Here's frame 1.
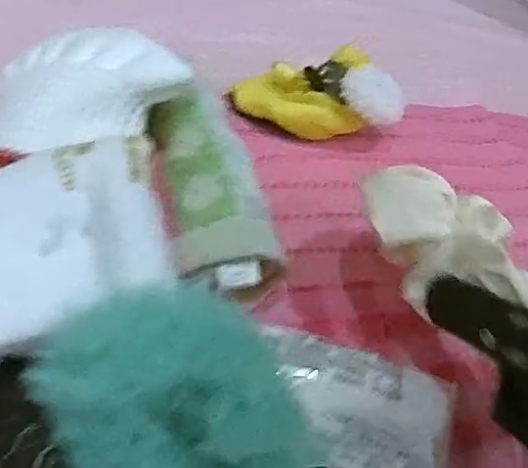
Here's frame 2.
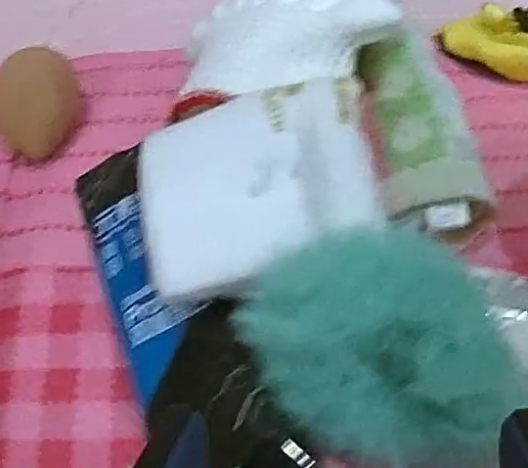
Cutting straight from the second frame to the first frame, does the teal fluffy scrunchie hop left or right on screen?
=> left
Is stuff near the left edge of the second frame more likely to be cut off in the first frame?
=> yes
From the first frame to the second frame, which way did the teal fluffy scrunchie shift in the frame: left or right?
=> right
